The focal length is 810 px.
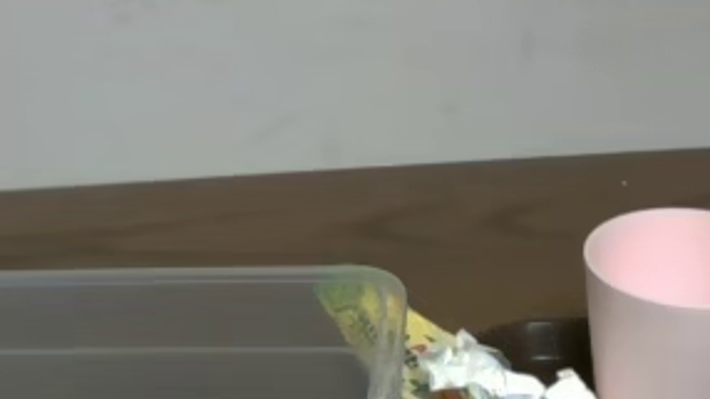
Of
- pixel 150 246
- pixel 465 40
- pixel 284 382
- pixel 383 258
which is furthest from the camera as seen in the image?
pixel 465 40

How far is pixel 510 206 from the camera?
53.6 centimetres

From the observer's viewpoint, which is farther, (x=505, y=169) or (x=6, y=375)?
(x=505, y=169)

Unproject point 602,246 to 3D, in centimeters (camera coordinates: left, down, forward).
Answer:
(-9.9, 1.9, 31.8)

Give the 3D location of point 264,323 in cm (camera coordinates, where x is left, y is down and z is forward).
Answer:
(3.3, 4.6, 29.8)

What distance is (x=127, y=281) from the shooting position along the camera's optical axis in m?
0.30

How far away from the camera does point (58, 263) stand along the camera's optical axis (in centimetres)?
52.4

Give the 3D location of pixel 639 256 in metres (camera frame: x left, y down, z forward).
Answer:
(-0.118, 0.024, 0.328)

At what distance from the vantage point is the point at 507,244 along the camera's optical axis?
1.608ft

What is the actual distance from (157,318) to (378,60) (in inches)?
13.01

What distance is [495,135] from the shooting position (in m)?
0.61

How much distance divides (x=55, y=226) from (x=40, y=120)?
0.09 metres

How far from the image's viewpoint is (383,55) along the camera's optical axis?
587mm

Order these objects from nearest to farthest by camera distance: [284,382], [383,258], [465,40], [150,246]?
[284,382] → [383,258] → [150,246] → [465,40]

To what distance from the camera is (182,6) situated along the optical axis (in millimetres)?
583

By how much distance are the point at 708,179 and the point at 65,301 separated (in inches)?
16.93

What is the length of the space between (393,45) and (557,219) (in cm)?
17.2

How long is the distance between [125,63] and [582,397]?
42.9cm

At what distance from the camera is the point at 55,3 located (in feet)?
1.93

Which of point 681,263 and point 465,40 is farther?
point 465,40

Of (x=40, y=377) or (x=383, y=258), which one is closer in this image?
(x=40, y=377)

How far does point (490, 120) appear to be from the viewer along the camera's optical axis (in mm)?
602

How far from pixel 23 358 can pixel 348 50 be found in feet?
1.11
